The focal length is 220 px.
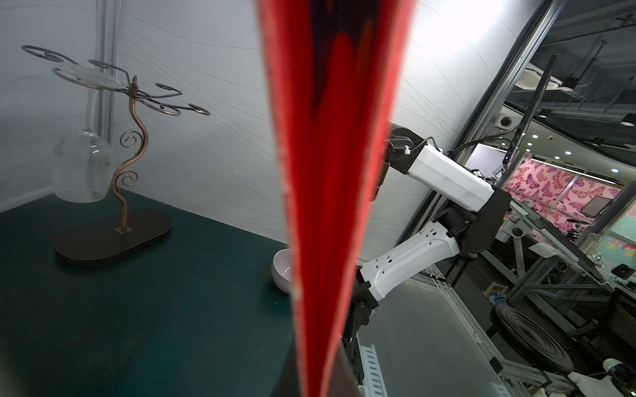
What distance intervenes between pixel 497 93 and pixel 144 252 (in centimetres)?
98.1

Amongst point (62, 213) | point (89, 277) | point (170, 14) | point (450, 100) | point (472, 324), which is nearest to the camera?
point (89, 277)

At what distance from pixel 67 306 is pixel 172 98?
1.636 ft

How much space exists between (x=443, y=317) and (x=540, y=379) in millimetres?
248

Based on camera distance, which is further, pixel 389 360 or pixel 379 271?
pixel 389 360

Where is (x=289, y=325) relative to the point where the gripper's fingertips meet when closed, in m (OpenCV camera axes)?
(-0.054, 0.226, 0.397)

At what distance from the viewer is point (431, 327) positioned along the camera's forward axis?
2.177 ft

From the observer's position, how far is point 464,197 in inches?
16.36

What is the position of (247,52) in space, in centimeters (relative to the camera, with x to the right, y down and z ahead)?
(-17.8, -34.7, 59.5)

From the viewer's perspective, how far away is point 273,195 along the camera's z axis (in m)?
0.73

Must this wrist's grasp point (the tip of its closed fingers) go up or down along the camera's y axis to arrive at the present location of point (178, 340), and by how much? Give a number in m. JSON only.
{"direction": "down", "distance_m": 0.190}

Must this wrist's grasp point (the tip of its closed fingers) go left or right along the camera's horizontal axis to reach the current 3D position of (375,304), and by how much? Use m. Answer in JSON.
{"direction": "right", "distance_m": 0.127}

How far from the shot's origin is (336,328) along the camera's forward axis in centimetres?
8.2

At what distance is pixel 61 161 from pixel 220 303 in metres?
0.34

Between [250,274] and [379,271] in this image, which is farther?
[250,274]

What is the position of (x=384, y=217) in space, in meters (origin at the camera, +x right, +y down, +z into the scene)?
(0.245, 0.086, 0.781)

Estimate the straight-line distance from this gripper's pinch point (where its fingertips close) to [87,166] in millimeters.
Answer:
426

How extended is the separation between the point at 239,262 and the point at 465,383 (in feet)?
2.03

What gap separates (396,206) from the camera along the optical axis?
0.77m

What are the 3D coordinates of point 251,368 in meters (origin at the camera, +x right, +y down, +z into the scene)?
(-0.109, 0.291, 0.391)

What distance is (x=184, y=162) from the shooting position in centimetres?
68.5

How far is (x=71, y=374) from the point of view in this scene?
301mm

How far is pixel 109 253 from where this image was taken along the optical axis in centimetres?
45.0

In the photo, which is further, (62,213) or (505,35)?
(505,35)

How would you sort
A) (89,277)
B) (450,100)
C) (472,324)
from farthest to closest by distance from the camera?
(472,324)
(450,100)
(89,277)

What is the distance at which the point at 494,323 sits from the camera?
1124 millimetres

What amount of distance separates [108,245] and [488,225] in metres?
0.77
